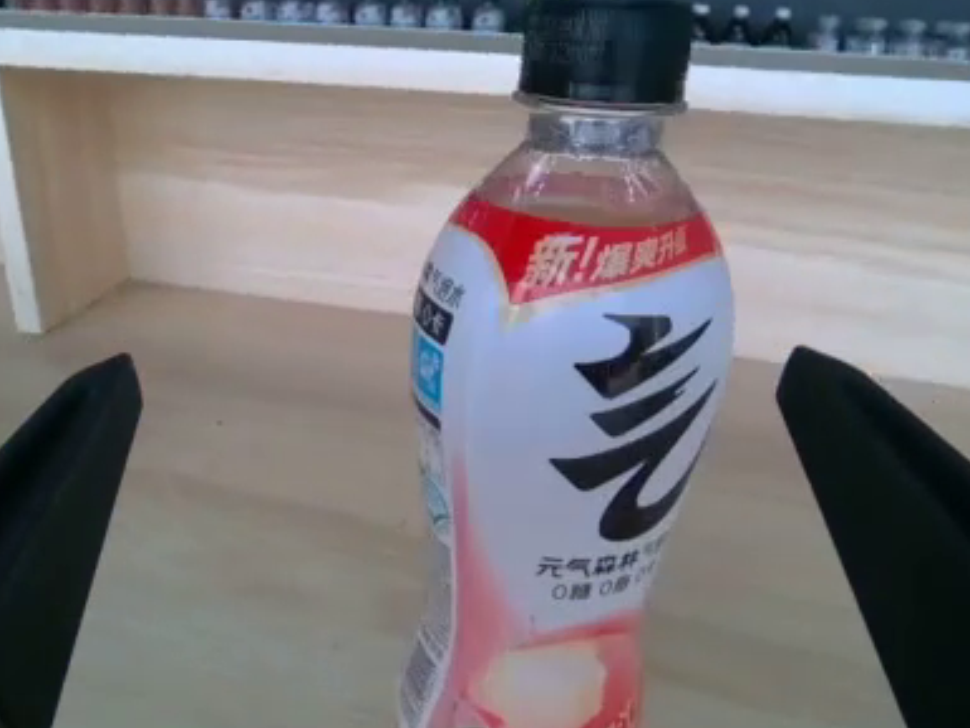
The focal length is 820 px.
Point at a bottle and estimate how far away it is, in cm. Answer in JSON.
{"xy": [573, 301], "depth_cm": 13.9}
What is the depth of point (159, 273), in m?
0.549
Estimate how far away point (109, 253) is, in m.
0.530
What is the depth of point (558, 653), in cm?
17.4
